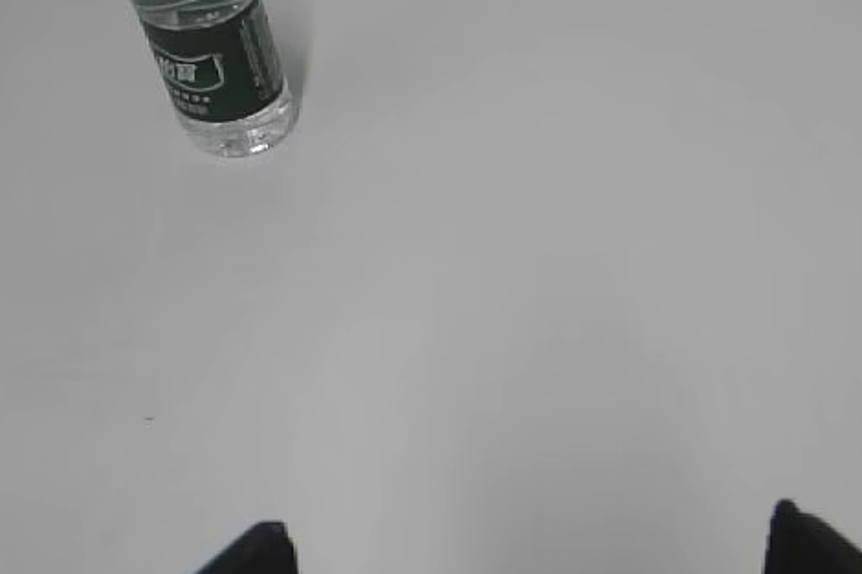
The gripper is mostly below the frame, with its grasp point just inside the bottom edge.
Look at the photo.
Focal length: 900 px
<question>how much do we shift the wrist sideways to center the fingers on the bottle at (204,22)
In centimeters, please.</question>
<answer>Left by 14.4 centimeters.</answer>
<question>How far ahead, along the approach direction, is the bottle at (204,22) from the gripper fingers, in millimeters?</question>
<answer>Approx. 352 millimeters.</answer>
